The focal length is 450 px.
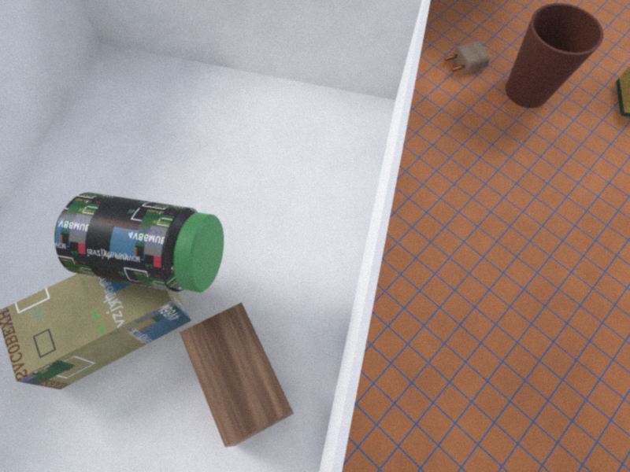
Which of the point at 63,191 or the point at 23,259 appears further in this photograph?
the point at 63,191

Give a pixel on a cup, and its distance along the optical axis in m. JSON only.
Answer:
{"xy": [548, 62], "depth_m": 0.481}

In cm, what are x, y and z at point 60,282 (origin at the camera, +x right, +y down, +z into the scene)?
(-21.5, 4.0, 37.8)

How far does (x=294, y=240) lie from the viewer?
0.47 meters

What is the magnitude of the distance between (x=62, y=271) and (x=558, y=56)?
558 mm

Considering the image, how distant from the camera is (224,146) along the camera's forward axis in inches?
20.49

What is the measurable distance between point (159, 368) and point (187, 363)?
0.03m

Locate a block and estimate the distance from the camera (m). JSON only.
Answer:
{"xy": [235, 375], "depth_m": 0.365}

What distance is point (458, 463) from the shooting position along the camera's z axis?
1.285 feet

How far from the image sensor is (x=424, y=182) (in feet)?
1.67

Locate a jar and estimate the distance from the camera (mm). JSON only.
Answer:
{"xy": [139, 242], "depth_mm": 322}

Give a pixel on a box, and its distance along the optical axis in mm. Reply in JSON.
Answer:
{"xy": [84, 327], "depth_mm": 363}

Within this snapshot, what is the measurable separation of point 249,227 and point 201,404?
18.0 cm

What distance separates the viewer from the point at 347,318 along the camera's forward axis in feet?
1.44

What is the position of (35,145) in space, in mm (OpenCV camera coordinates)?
(-318, -103, 509)

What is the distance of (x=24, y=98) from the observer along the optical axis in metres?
0.48

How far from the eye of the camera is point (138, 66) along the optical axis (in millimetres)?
568

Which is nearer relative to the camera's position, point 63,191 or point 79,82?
point 63,191

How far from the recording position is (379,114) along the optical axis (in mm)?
543

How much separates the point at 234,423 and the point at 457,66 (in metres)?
0.48

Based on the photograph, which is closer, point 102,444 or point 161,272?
point 161,272
